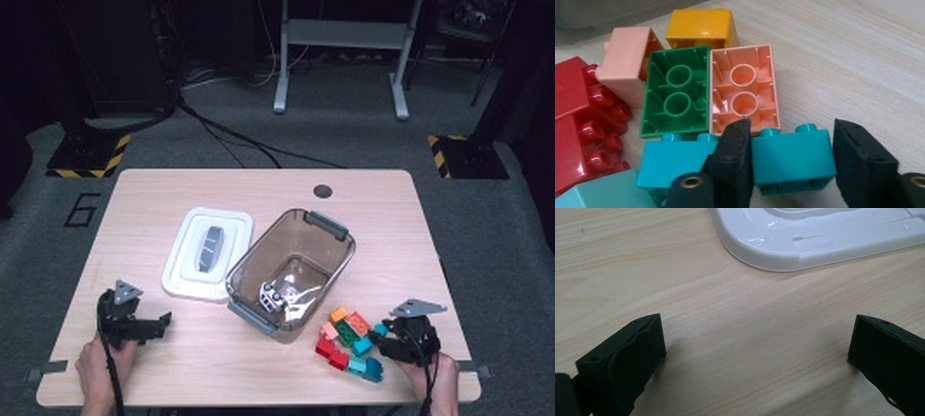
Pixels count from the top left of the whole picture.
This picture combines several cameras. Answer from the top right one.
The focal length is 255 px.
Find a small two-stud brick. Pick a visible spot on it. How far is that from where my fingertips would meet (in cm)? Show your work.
Where the fingertips would meet: pixel (790, 137), depth ≈ 11.2 cm
Small two-stud brick: pixel (792, 156), depth ≈ 8.6 cm
Ahead = object depth - fingertip depth = 8.6 - 11.2 = -2.6 cm
Right of the fingertips ≈ -0.1 cm
Down from the fingertips ≈ 0.5 cm
Distance = sqrt(ahead^2 + right^2 + down^2) = sqrt((-2.6)^2 + (-0.1)^2 + 0.5^2) = 2.6 cm
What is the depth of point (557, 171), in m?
0.100
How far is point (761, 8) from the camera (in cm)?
17.3
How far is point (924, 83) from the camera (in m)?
0.145
